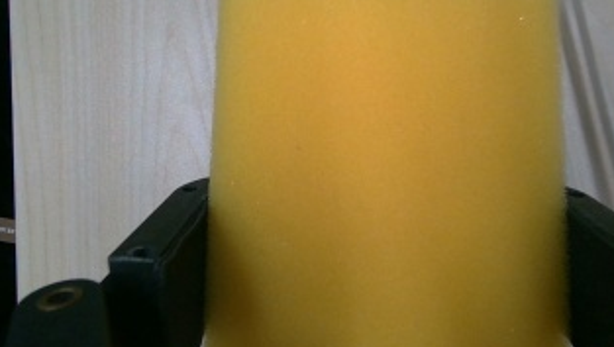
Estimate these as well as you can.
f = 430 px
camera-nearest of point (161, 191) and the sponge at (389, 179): sponge at (389, 179)
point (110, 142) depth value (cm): 17
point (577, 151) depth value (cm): 15
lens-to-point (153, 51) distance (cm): 18
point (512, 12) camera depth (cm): 7
